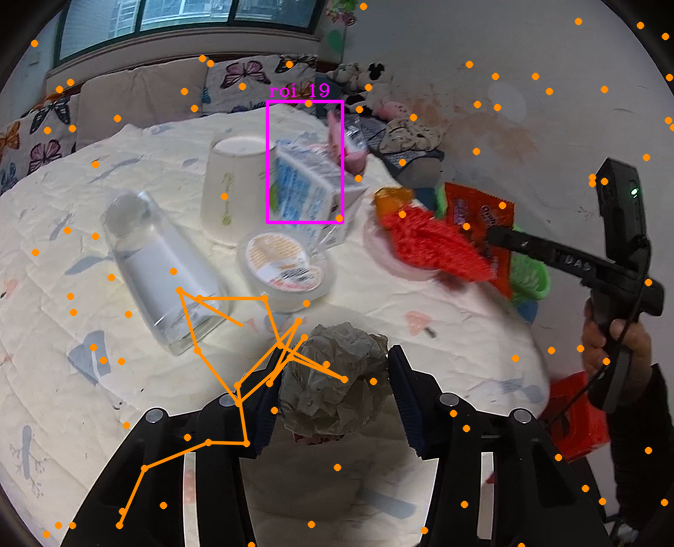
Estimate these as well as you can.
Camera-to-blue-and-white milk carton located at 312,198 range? 7.7 inches
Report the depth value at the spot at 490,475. 5.3 inches
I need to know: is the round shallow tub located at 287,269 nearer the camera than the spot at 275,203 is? Yes
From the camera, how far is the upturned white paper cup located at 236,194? 6.8 inches
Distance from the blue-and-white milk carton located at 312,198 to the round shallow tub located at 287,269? 2.6 inches
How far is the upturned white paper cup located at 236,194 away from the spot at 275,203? 1.6 inches
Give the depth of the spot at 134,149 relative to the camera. 11.1 inches
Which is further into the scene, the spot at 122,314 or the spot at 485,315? The spot at 485,315
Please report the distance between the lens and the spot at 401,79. 40.0 inches
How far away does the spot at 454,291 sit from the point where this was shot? 9.7 inches
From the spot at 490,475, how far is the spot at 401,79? 60.6 inches
